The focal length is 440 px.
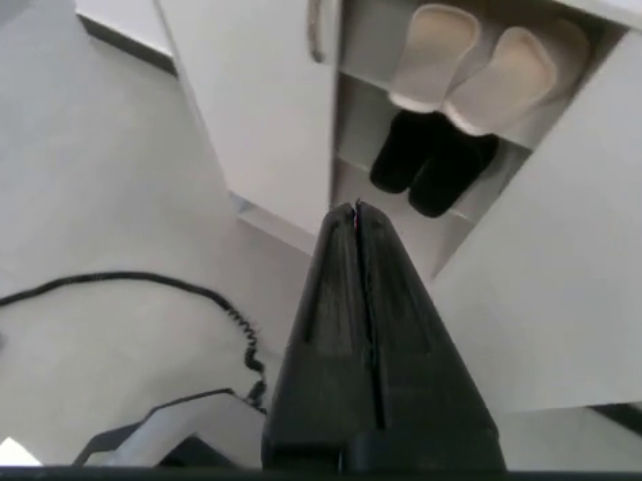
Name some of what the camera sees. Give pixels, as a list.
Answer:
- black cable (110, 277)

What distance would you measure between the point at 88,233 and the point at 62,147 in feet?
0.937

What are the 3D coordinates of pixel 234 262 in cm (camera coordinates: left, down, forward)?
(21.8, 5.5, 111.7)

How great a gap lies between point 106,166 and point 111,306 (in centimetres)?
39.3

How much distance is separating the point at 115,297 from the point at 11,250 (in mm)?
310

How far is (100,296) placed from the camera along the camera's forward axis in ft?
3.570

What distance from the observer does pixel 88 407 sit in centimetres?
100.7

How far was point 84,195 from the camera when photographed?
1.179m

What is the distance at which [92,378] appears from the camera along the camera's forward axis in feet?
3.370

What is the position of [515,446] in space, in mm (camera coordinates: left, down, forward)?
(-430, 455, 965)

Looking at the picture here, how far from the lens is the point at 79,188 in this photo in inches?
46.70

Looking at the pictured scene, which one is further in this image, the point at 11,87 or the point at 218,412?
the point at 11,87

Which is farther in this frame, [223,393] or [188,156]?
[188,156]

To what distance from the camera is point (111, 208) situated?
1.164m

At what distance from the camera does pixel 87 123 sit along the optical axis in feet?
4.151

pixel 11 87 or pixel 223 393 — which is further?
pixel 11 87

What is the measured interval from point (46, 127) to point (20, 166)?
13.7cm

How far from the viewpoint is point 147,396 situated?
3.321 ft
